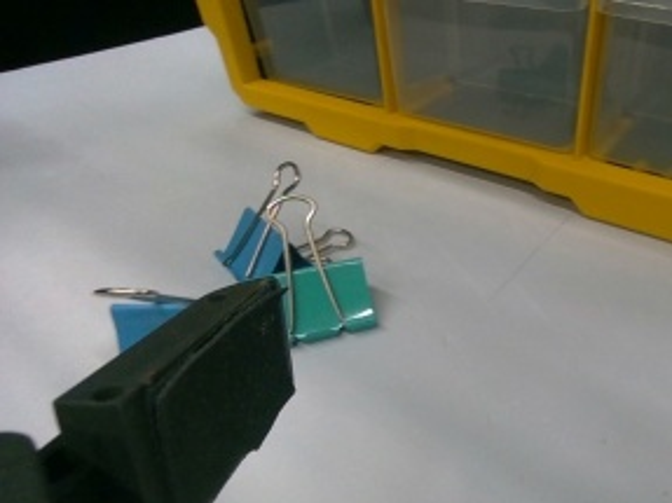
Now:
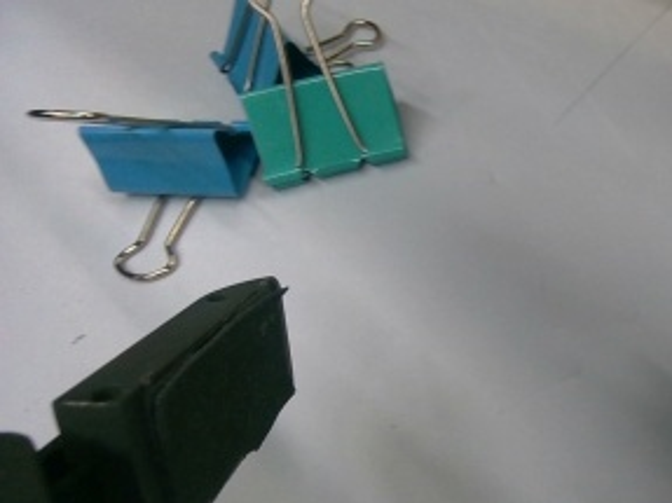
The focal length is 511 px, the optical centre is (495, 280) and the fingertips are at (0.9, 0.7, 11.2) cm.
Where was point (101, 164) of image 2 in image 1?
[120, 334]
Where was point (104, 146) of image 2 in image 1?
[129, 319]
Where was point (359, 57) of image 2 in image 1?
[335, 254]
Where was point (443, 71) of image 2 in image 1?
[403, 264]
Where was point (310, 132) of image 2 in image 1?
[301, 307]
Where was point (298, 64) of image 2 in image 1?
[294, 258]
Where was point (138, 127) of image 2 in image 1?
[165, 303]
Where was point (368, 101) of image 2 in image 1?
[349, 285]
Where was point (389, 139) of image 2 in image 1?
[363, 312]
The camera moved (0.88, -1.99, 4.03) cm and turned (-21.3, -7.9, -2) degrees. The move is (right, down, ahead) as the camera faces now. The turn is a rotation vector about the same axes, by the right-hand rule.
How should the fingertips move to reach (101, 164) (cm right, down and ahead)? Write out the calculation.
In image 1: (120, 334)
Lens distortion: small
Corrected for the turn = (120, 334) rotated by (21.3, 7.9, 2) degrees = (211, 132)
Shift in x = 211 - 101 = 110 px
Pixels from centre = 211 - 495 = -284 px
Depth = (focal length * move right - pixels from centre * move ahead) / shift = (511 * 0.88 - (-284) * 4.03) / 110 = (449.68 - (-1144.52)) / 110 = 1594.2 / 110 = 14.5 cm
Right of the camera = (x - centre x) * depth / focal length = (101 - 495) * 14.5 / 511 = -11.2 cm
Down from the camera = (y - centre y) * depth / focal length = (164 - 280) * 14.5 / 511 = -3.3 cm
Offset = (right, down, depth) - fingertips = (-11.2, -3.3, 14.5) - (0.9, 0.7, 11.2) = (-12.1, -4.0, 3.3) cm
Is that point where the fingertips would close? no
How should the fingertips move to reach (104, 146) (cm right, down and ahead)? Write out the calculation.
In image 1: (129, 319)
Lens distortion: small
Corrected for the turn = (129, 319) rotated by (21.3, 7.9, 2) degrees = (216, 118)
Shift in x = 216 - 104 = 112 px
Pixels from centre = 216 - 495 = -279 px
Depth = (focal length * move right - pixels from centre * move ahead) / shift = (511 * 0.88 - (-279) * 4.03) / 112 = (449.68 - (-1124.37)) / 112 = 1574.05 / 112 = 14.1 cm
Right of the camera ≈ -11.0 cm
Down from the camera ≈ -3.7 cm
Offset = (right, down, depth) - fingertips = (-11.0, -3.7, 14.1) - (0.9, 0.7, 11.2) = (-11.9, -4.4, 2.9) cm
Is that point where the fingertips would close? no
